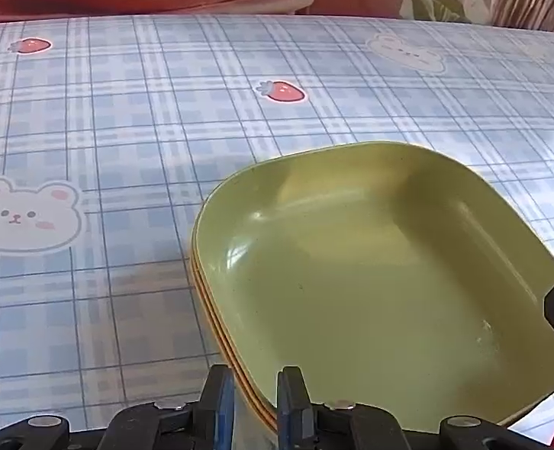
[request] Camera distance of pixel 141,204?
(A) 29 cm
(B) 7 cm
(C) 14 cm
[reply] A
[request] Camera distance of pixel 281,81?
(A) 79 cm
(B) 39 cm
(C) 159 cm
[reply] B
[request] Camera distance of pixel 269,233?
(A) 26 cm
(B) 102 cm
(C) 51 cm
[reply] A
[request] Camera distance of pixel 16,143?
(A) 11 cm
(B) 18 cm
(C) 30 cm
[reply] C
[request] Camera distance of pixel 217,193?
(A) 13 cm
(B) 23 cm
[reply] B
